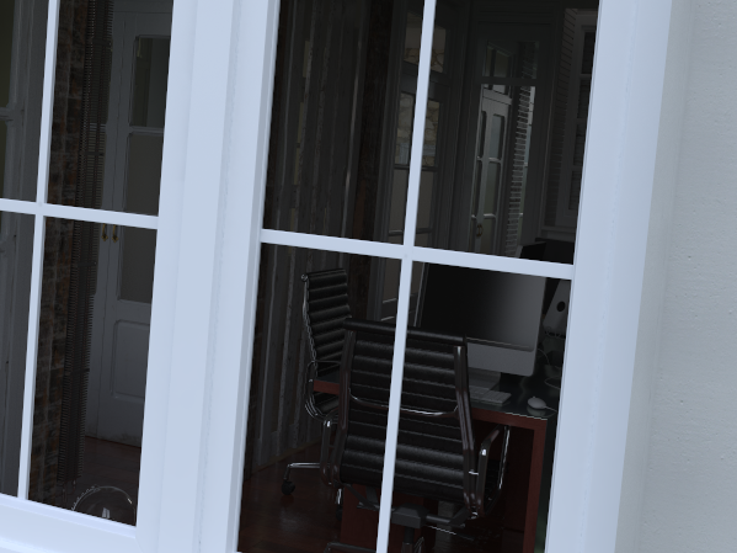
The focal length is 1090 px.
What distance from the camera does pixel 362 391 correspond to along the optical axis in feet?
12.1

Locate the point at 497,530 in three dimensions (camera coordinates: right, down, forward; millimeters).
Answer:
(560, 1098, 4769)

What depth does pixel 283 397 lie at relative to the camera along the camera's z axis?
552 centimetres

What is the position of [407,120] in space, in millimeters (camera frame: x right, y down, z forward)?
(244, -969, 6723)

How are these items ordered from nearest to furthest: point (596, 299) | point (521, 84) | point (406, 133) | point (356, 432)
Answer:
point (596, 299) → point (356, 432) → point (406, 133) → point (521, 84)

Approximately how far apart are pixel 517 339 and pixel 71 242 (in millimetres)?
1656

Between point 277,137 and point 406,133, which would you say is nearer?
point 277,137

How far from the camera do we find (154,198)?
17.9 feet

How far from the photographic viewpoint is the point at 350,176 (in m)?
5.96

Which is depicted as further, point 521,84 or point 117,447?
point 521,84

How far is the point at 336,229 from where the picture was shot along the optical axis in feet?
19.3

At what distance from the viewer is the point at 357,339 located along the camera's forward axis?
3.64m

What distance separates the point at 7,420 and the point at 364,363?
1.22m

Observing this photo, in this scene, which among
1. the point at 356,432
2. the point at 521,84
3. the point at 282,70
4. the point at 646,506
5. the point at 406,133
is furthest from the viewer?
the point at 521,84

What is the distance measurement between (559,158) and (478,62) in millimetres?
868

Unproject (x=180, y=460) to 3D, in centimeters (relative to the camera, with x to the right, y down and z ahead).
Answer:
(-33, 32, 190)

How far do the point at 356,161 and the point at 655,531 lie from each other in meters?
4.44

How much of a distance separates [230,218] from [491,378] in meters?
2.54

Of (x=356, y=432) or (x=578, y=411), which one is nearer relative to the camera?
(x=578, y=411)

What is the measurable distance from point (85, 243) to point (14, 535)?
1964 mm

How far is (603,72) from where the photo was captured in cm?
159

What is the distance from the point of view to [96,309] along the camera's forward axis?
18.4 feet

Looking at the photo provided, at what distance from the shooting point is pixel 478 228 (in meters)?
8.33
